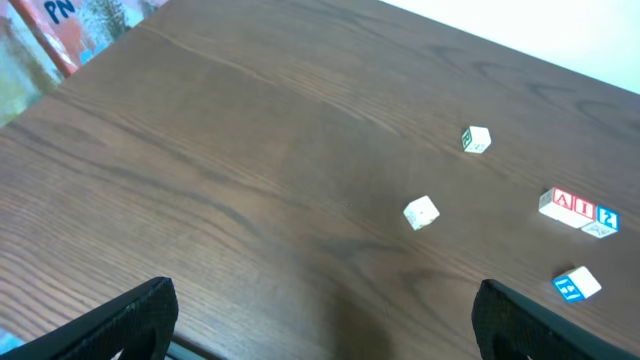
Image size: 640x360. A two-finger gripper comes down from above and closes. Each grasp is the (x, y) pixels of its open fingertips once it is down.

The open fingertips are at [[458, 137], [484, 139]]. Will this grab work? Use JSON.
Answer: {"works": true}

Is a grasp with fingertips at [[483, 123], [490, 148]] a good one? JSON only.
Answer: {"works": false, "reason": "slips"}

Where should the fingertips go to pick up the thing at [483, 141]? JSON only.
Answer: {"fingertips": [[449, 133], [496, 153]]}

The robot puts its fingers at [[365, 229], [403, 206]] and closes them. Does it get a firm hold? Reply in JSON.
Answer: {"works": false, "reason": "finger_hits_object"}

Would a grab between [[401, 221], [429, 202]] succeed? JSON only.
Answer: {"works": true}

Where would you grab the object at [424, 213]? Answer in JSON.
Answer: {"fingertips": [[396, 226], [438, 204]]}

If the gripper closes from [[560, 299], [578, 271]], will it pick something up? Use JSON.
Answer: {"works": true}

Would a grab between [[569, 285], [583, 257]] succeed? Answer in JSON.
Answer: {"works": false, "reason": "finger_hits_object"}

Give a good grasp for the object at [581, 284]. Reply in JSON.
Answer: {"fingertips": [[550, 256], [597, 309]]}

